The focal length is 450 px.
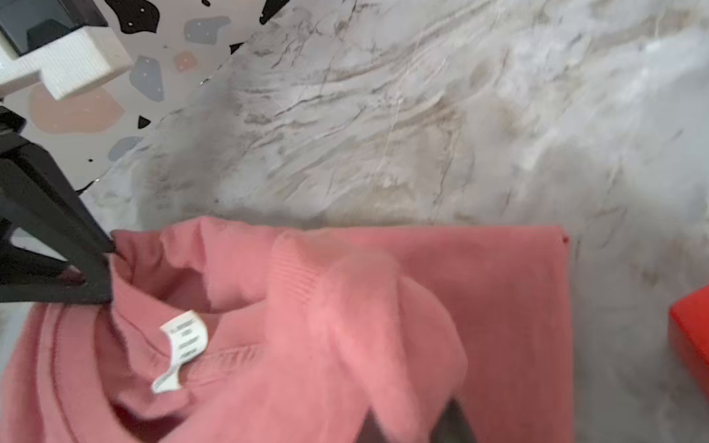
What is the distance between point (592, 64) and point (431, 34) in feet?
0.326

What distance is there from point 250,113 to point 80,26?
0.129m

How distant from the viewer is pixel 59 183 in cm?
22.5

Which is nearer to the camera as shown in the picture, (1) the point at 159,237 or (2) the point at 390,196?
(2) the point at 390,196

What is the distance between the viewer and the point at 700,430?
0.397 feet

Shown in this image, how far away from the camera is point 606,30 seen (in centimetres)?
18.9

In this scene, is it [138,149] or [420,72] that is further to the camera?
[138,149]

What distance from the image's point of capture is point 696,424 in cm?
12.2

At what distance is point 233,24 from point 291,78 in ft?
0.475

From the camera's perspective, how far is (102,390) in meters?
0.231

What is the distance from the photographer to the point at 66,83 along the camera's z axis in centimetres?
20.0

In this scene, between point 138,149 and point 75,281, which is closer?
point 75,281

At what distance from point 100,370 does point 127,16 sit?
27.3 centimetres

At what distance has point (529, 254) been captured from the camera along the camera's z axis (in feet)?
0.536

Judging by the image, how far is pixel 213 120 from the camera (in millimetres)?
340

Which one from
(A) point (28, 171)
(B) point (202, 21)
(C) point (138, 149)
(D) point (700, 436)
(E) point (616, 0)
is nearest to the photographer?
(D) point (700, 436)

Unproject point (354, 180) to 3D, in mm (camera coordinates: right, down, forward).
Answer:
(1, -21, 237)

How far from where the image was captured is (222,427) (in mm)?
190

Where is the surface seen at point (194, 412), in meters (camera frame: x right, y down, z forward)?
(-0.065, 0.073, 0.209)

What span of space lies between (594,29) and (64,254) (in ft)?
0.872

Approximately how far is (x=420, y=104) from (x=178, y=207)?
17.5cm

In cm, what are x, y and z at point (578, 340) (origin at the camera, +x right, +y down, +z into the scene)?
(7.7, 3.7, 14.8)

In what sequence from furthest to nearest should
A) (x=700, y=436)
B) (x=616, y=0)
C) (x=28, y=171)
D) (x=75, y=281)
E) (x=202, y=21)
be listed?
(x=202, y=21) > (x=75, y=281) > (x=28, y=171) > (x=616, y=0) > (x=700, y=436)
